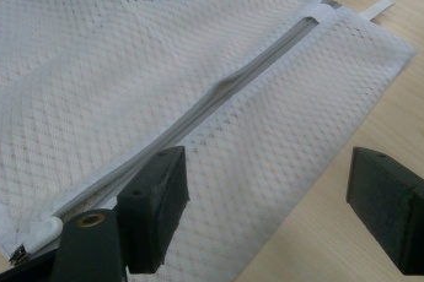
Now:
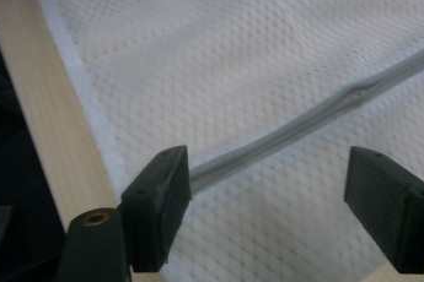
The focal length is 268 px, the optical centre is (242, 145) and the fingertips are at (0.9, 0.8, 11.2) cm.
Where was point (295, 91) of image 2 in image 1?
[171, 98]
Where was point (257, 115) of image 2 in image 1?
[139, 129]
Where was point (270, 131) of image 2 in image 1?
[152, 140]
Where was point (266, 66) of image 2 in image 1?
[142, 81]
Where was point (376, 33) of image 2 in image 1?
[239, 31]
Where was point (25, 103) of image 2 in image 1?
out of view
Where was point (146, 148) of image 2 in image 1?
[28, 188]
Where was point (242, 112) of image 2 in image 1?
[124, 128]
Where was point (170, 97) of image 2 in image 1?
[44, 131]
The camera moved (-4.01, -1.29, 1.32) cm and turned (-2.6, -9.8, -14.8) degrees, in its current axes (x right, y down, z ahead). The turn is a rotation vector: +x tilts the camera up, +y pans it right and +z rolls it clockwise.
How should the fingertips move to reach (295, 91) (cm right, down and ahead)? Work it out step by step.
Match in image 1: (171, 98)
Lens distortion: small
Corrected for the turn = (171, 98) rotated by (2.6, 9.8, 14.8) degrees = (233, 76)
Shift in x = 233 - 295 = -62 px
Pixels from centre = 233 - 242 = -9 px
Depth = (focal length × move right - pixels from centre × move ahead) / shift = (268 × (-4.01) - (-9) × 1.32) / (-62) = (-1074.68 - (-11.88)) / (-62) = -1062.8 / (-62) = 17.1 cm
Right of the camera = (x - centre x) × depth / focal length = (295 - 242) × 17.1 / 268 = 3.4 cm
Down from the camera = (y - centre y) × depth / focal length = (91 - 145) × 17.1 / 268 = -3.4 cm
From the fingertips = (right, down, depth) - fingertips = (3.4, -3.4, 17.1) - (0.9, 0.8, 11.2) = (2.5, -4.2, 5.9) cm
Between the fingers? no
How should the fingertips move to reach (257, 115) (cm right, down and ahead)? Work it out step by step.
Match in image 1: (139, 129)
Lens distortion: small
Corrected for the turn = (139, 129) rotated by (2.6, 9.8, 14.8) degrees = (197, 99)
Shift in x = 197 - 257 = -60 px
Pixels from centre = 197 - 242 = -45 px
Depth = (focal length × move right - pixels from centre × move ahead) / shift = (268 × (-4.01) - (-45) × 1.32) / (-60) = (-1074.68 - (-59.4)) / (-60) = -1015.28 / (-60) = 16.9 cm
Right of the camera = (x - centre x) × depth / focal length = (257 - 242) × 16.9 / 268 = 0.9 cm
Down from the camera = (y - centre y) × depth / focal length = (115 - 145) × 16.9 / 268 = -1.9 cm
From the fingertips = (right, down, depth) - fingertips = (0.9, -1.9, 16.9) - (0.9, 0.8, 11.2) = (0.0, -2.7, 5.7) cm
Between the fingers? no
